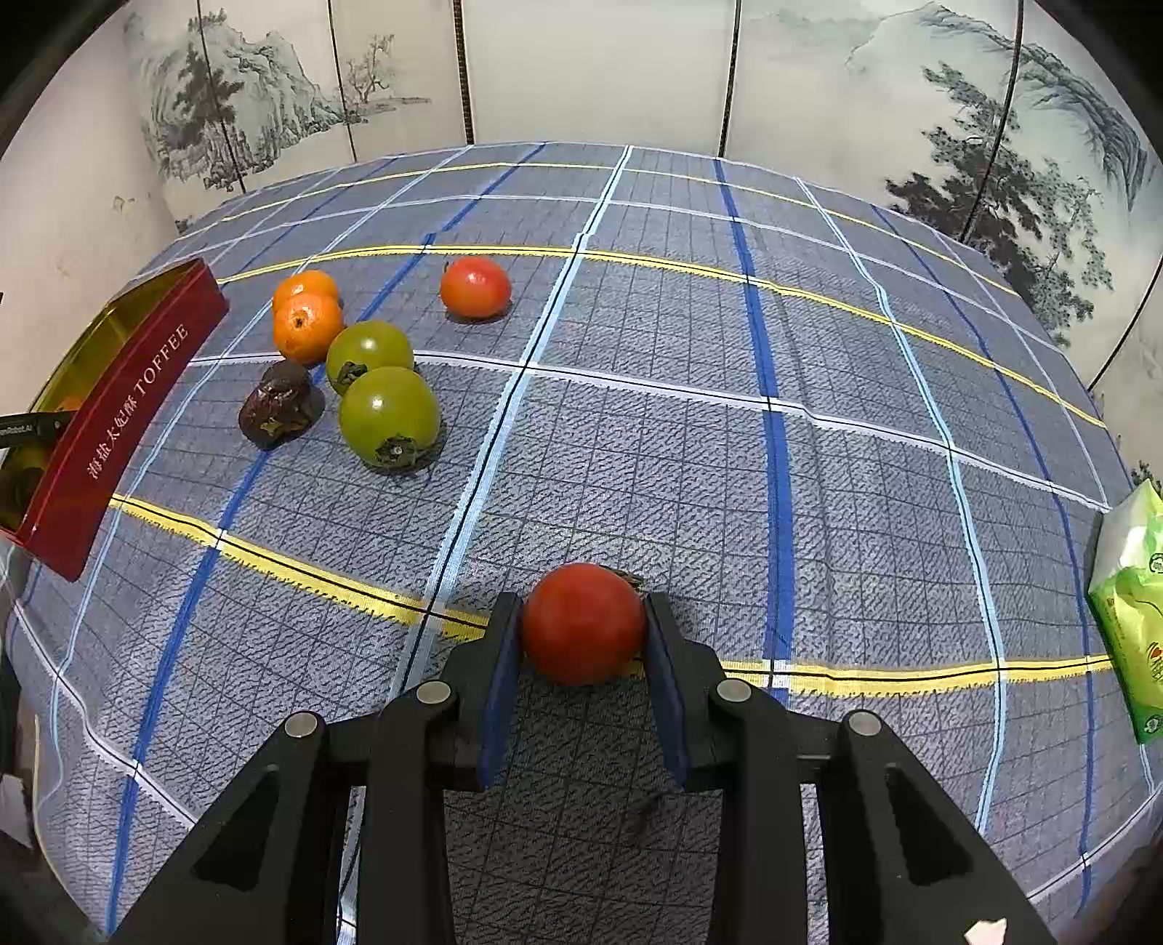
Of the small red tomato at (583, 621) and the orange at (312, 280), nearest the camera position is the small red tomato.
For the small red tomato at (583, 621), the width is 1.2 inches.
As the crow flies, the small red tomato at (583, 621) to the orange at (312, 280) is 9.0 inches.
